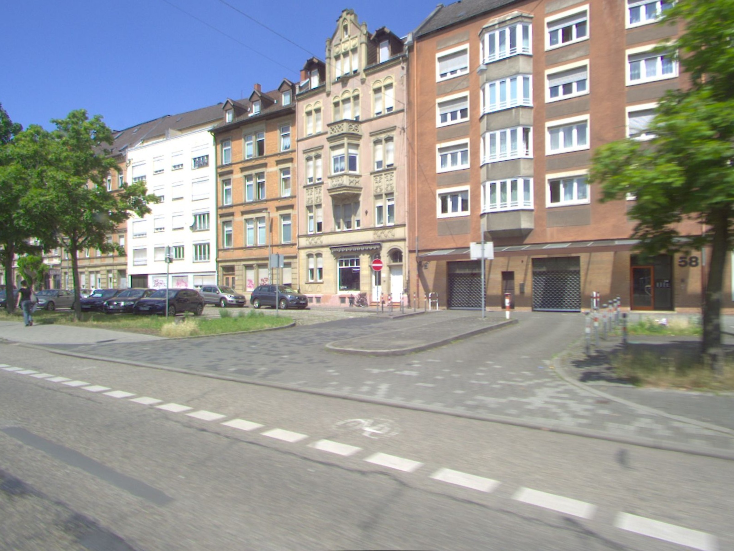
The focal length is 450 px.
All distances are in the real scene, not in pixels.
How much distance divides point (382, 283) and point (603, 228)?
1357 centimetres

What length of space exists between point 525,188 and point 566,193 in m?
2.13

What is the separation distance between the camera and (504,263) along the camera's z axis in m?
25.2

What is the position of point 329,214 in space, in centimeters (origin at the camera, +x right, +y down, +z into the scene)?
(-270, -427, 3307)

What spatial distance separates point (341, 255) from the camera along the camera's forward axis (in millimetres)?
32482

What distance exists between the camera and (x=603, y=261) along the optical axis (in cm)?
2228

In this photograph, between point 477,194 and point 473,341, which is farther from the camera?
point 477,194

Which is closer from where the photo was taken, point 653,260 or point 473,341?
point 653,260

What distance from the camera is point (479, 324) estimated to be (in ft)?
53.9

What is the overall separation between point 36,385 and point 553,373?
897 centimetres

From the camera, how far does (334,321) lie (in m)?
21.2

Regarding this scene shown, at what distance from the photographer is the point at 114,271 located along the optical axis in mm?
49145

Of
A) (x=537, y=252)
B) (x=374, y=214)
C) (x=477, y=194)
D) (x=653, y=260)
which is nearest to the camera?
(x=653, y=260)

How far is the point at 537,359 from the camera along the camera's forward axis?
9832 millimetres

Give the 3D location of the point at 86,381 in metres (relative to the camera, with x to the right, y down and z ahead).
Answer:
(-4.85, 1.77, 7.92)

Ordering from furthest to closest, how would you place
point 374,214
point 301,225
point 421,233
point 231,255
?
point 231,255, point 301,225, point 374,214, point 421,233

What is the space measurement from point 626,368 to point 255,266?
33241 mm

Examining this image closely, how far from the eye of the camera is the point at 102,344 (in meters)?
13.3

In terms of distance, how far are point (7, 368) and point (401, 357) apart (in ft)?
26.7

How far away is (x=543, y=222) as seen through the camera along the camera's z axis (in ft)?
78.3

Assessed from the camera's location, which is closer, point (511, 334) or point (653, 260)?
point (653, 260)

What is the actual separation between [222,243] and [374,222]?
53.0 feet

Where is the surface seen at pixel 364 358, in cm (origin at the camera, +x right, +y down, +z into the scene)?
(-4, 182, 1022)
